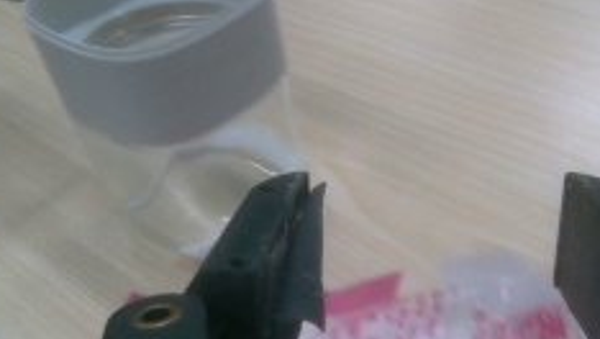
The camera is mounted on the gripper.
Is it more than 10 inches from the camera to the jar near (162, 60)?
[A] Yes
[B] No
[B]
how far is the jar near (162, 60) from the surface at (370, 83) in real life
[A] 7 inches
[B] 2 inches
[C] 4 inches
[A]
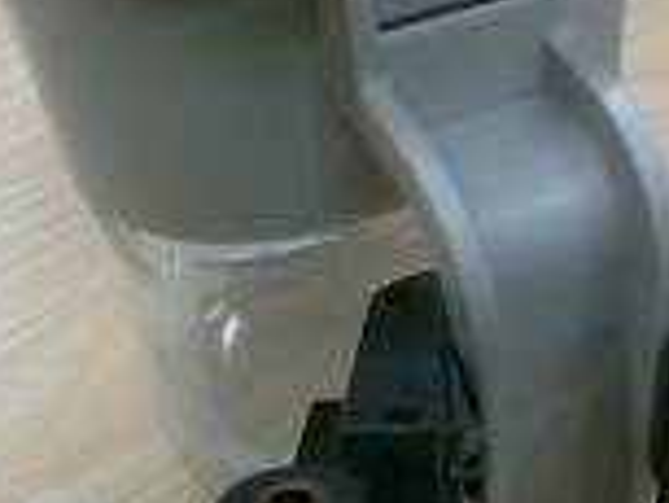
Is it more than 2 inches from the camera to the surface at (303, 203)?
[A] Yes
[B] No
[A]
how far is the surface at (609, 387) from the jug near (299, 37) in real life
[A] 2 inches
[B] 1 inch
[A]
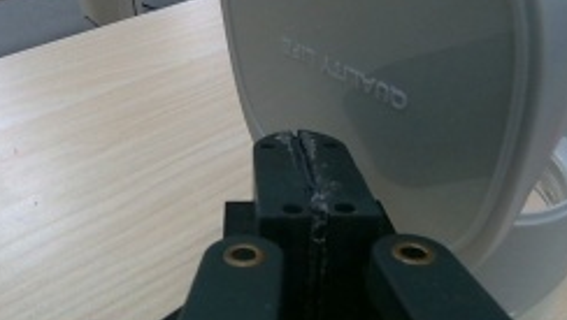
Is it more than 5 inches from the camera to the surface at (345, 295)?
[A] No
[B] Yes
[A]
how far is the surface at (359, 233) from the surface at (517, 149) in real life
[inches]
1 inch
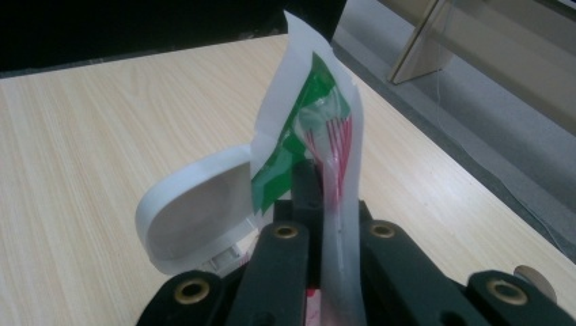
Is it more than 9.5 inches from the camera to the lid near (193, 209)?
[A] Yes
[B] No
[B]
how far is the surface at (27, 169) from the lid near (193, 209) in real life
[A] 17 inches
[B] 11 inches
[B]
